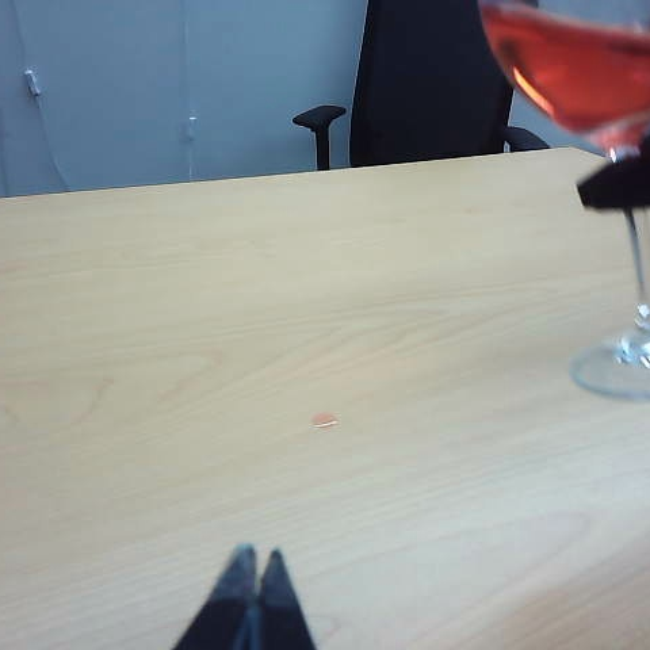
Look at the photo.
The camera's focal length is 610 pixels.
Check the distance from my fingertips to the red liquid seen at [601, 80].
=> 0.199 metres in a straight line.
